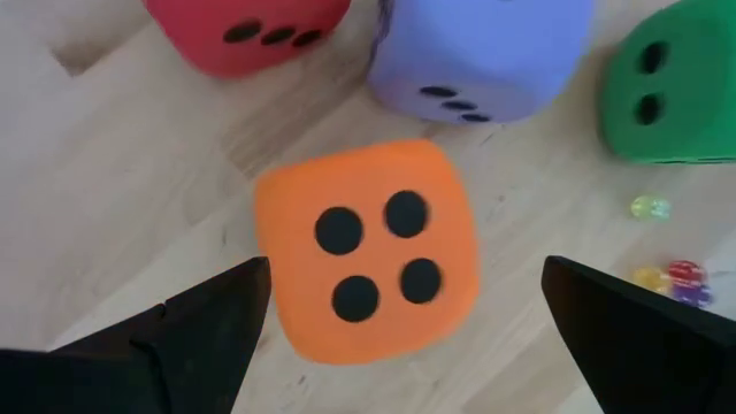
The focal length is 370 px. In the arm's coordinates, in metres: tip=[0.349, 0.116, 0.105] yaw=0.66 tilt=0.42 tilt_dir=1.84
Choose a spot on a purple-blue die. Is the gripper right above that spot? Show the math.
Purple-blue die: at (476, 58)
Where the gripper would land: (386, 261)
Gap right in the image ≈ 0.034 m
Gap up in the image ≈ 0.077 m
Image right, in the arm's axes = (cos(yaw), sin(yaw)) = (cos(0.66), sin(0.66)) = (0.790, 0.613)
Image up, in the arm's axes = (-sin(yaw), cos(yaw)) = (-0.613, 0.790)
Move = gap right × image right + gap up × image up = 0.034 × (0.790, 0.613) + 0.077 × (-0.613, 0.790) = (-0.020, 0.082) m
Target = tip + move = (0.349, 0.116) + (-0.020, 0.082) = (0.329, 0.198) m
Length of the move = √((-0.020)² + 0.082²) = 0.084 m
Lined up (within 0.02 m)? 0.084 ≥ 0.02, so no
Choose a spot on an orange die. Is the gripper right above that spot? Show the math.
Orange die: at (366, 235)
Where the gripper would land: (386, 261)
Gap right in the image ≈ -0.007 m
Gap up in the image ≈ 0.009 m
Image right, in the arm's axes = (cos(yaw), sin(yaw)) = (cos(0.66), sin(0.66)) = (0.790, 0.613)
Image up, in the arm's axes = (-sin(yaw), cos(yaw)) = (-0.613, 0.790)
Move = gap right × image right + gap up × image up = -0.007 × (0.790, 0.613) + 0.009 × (-0.613, 0.790) = (-0.011, 0.003) m
Target = tip + move = (0.349, 0.116) + (-0.011, 0.003) = (0.338, 0.119) m
Length of the move = √((-0.011)² + 0.003²) = 0.011 m
Lined up (within 0.02 m)? 0.011 < 0.02, so yes
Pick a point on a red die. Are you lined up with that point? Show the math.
Red die: at (685, 271)
Where the gripper would land: (386, 261)
Gap right in the image ≈ 0.217 m
Gap up in the image ≈ -0.019 m
Image right, in the arm's axes = (cos(yaw), sin(yaw)) = (cos(0.66), sin(0.66)) = (0.790, 0.613)
Image up, in the arm's axes = (-sin(yaw), cos(yaw)) = (-0.613, 0.790)
Move = gap right × image right + gap up × image up = 0.217 × (0.790, 0.613) + (-0.019) × (-0.613, 0.790) = (0.183, 0.118) m
Target = tip + move = (0.349, 0.116) + (0.183, 0.118) = (0.532, 0.234) m
Length of the move = √(0.183² + 0.118²) = 0.218 m
Lined up (within 0.02 m)? 0.218 ≥ 0.02, so no
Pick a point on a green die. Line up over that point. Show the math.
Green die: at (668, 97)
Where the gripper would land: (386, 261)
Gap right in the image ≈ 0.151 m
Gap up in the image ≈ 0.078 m
Image right, in the arm's axes = (cos(yaw), sin(yaw)) = (cos(0.66), sin(0.66)) = (0.790, 0.613)
Image up, in the arm's axes = (-sin(yaw), cos(yaw)) = (-0.613, 0.790)
Move = gap right × image right + gap up × image up = 0.151 × (0.790, 0.613) + 0.078 × (-0.613, 0.790) = (0.071, 0.154) m
Target = tip + move = (0.349, 0.116) + (0.071, 0.154) = (0.420, 0.270) m
Length of the move = √(0.071² + 0.154²) = 0.170 m
Lined up before the move (within 0.02 m)? 0.170 ≥ 0.02, so no
